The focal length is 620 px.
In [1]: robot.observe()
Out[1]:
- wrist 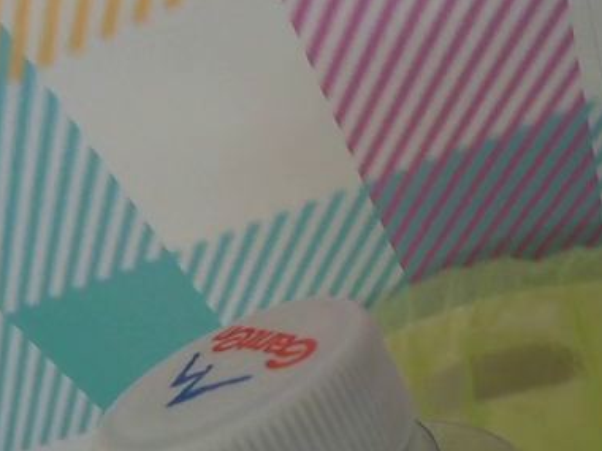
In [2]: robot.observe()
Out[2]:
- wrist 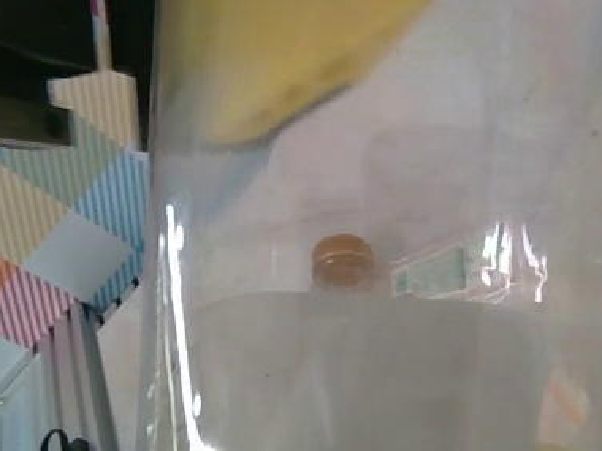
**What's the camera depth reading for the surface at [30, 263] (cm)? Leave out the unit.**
69.0

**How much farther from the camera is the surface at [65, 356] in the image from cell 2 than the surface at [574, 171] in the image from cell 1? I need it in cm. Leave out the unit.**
42.4

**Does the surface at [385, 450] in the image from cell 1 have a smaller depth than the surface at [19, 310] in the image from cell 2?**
yes

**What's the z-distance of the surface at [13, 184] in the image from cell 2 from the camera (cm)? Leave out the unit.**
64.6

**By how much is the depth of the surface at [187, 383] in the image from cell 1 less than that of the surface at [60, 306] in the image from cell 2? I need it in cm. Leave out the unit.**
65.4

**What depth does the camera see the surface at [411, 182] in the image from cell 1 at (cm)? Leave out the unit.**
24.5

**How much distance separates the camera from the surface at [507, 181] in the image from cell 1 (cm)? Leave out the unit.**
24.4

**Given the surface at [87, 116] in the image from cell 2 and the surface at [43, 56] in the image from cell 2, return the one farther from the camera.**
surface at [87, 116] in the image from cell 2

